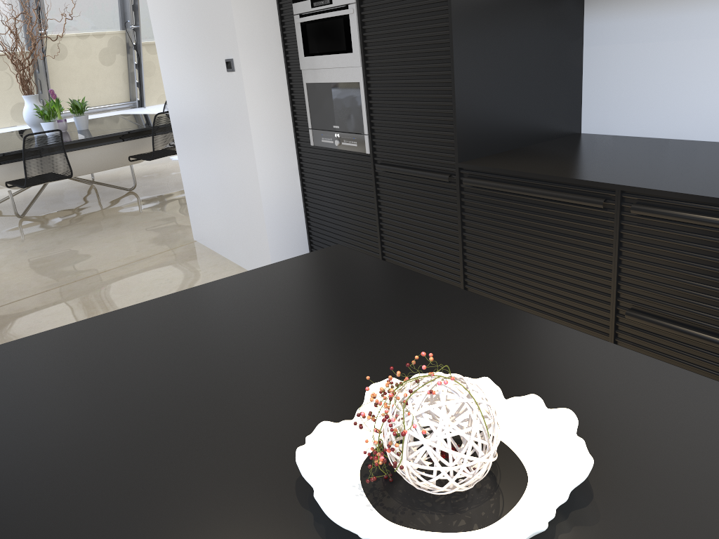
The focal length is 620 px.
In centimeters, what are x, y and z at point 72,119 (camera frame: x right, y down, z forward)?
(-435, -227, 945)

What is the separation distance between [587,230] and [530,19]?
1056 millimetres

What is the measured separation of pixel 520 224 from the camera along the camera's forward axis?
8.01 ft

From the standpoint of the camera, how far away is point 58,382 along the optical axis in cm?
110

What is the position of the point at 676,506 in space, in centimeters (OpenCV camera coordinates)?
(35, 26, 69)

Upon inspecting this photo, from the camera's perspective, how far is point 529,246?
2438mm

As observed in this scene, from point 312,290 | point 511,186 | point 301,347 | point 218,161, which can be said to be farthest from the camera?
point 218,161

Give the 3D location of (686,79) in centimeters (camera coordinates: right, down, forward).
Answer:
(135, -78, 256)

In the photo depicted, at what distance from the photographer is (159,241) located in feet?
16.9

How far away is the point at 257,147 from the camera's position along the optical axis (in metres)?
3.61

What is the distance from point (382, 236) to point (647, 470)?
101 inches

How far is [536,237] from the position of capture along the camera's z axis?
239 centimetres

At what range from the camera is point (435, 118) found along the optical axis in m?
2.67

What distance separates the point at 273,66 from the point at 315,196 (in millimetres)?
782

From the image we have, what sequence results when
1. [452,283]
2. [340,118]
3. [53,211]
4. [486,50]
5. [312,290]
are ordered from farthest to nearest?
1. [53,211]
2. [340,118]
3. [452,283]
4. [486,50]
5. [312,290]

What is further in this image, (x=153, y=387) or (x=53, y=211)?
(x=53, y=211)

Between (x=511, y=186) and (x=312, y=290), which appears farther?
(x=511, y=186)

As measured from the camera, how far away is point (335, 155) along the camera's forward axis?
344cm

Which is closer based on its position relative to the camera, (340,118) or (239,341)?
(239,341)

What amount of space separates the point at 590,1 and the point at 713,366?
1.76 m

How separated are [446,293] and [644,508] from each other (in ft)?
2.22

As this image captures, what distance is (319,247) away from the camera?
3.87m

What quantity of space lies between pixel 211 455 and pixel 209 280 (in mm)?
3354
